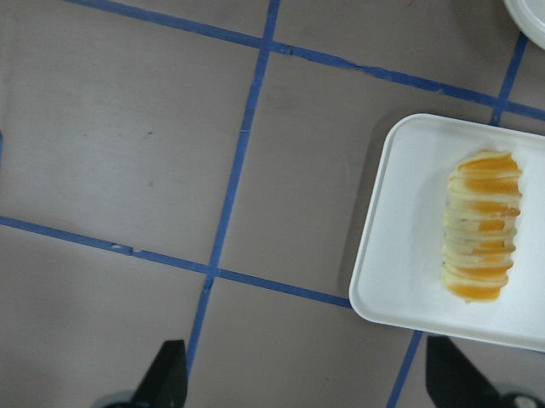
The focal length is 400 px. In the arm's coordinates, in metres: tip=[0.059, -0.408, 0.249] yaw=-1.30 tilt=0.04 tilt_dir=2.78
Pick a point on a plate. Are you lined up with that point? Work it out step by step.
Plate: at (396, 286)
Where the gripper would land: (291, 224)
Gap right in the picture: about 0.111 m
Gap up in the picture: about -0.070 m
Picture right, in the arm's axes = (cos(yaw), sin(yaw)) = (cos(-1.30), sin(-1.30)) = (0.267, -0.964)
Picture up, in the arm's axes = (-sin(yaw), cos(yaw)) = (0.964, 0.267)
Move = gap right * picture right + gap up * picture up = 0.111 * (0.267, -0.964) + (-0.070) * (0.964, 0.267) = (-0.038, -0.126) m
Goal = tip + move = (0.059, -0.408) + (-0.038, -0.126) = (0.021, -0.534) m
Distance to move = sqrt((-0.038)^2 + (-0.126)^2) = 0.132 m
Lined up (within 0.02 m)? 0.132 >= 0.02, so no
